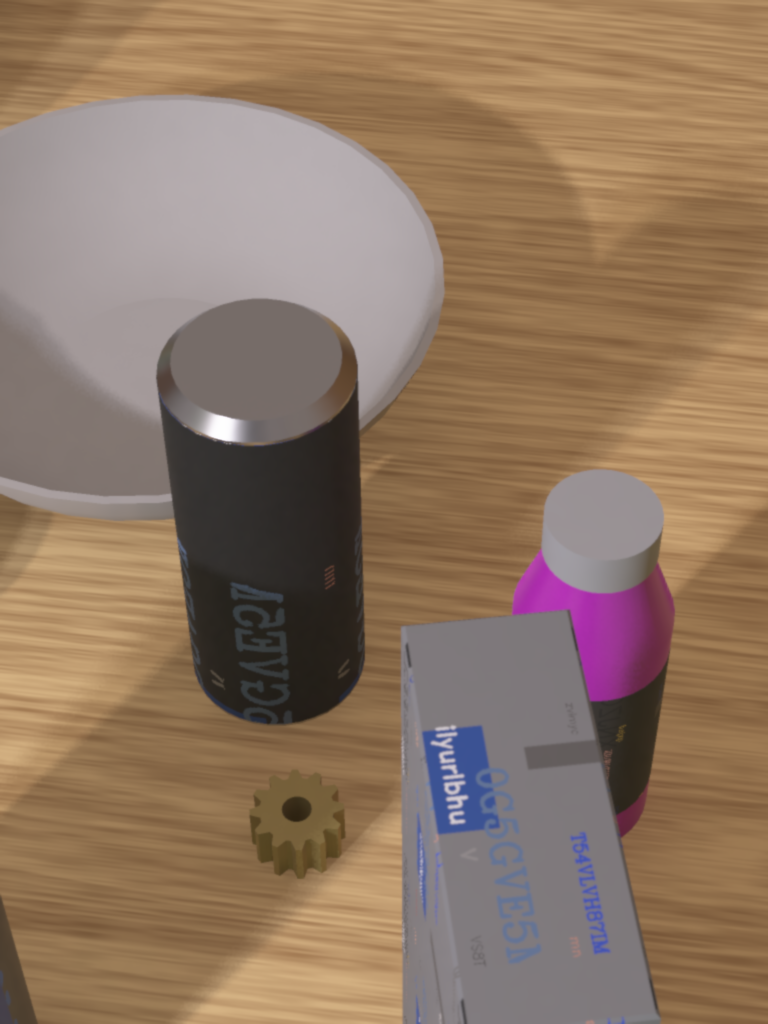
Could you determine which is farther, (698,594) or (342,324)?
(342,324)

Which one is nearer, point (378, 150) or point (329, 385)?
point (329, 385)

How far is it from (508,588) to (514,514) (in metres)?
0.031

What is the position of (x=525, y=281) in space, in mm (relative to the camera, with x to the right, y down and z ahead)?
(51, -84, 761)

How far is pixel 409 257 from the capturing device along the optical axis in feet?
2.341

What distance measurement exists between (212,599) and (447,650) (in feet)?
0.600

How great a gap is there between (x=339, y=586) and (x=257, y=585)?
27mm

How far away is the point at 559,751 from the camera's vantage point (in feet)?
1.320

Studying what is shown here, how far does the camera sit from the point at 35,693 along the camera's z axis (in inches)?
25.32

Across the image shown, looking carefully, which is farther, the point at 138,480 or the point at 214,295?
the point at 214,295

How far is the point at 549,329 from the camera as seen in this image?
0.745 m

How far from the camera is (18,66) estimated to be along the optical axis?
33.29 inches

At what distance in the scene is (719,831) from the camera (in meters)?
0.609

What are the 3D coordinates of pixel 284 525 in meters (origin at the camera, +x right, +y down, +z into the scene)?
(-0.027, 0.004, 0.560)

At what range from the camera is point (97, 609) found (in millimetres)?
664

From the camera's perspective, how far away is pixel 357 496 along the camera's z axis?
1.901 feet
